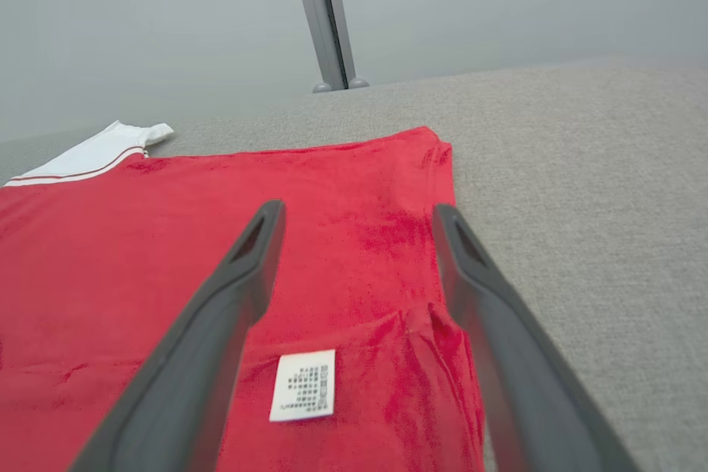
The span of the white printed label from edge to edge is 2.5 cm.
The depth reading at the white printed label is 16.0 cm.
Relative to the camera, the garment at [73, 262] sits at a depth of 25.6 cm.
